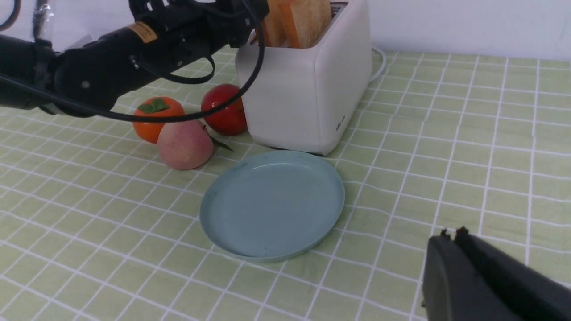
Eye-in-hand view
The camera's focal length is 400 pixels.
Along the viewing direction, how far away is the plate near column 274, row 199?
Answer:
53.5 cm
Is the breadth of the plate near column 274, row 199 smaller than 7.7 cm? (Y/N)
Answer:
N
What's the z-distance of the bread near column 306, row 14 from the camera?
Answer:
50.1 cm
